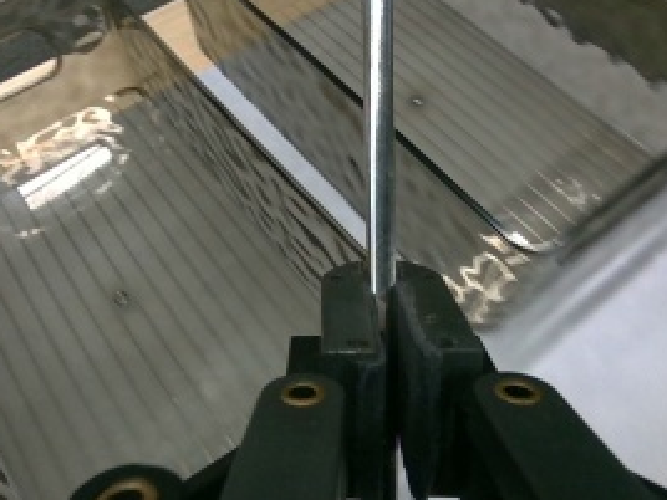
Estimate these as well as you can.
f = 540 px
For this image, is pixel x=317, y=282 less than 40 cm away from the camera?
Yes.

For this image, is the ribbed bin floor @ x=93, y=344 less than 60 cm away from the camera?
Yes.

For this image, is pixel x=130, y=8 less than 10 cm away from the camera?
No.

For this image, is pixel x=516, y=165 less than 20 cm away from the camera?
No.

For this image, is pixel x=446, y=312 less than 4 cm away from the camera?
No.

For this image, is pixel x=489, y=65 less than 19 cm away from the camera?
No.

